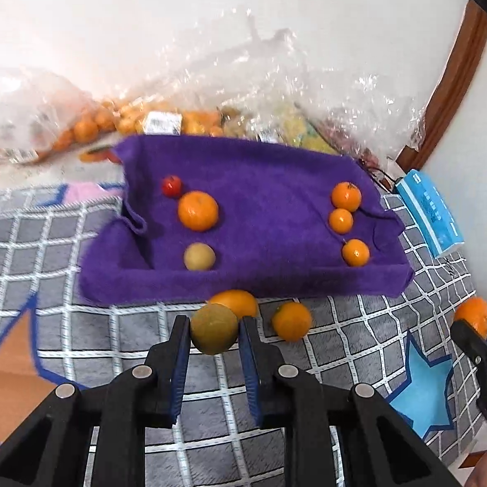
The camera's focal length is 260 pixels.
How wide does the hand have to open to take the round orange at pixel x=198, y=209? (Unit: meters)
around 0.040m
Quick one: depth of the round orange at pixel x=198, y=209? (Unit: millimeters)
around 242mm
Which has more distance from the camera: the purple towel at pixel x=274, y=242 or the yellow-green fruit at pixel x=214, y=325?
the purple towel
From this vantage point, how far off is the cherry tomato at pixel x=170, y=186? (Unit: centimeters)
around 27.0cm
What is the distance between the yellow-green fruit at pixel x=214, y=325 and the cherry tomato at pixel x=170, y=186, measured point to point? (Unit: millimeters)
around 197mm
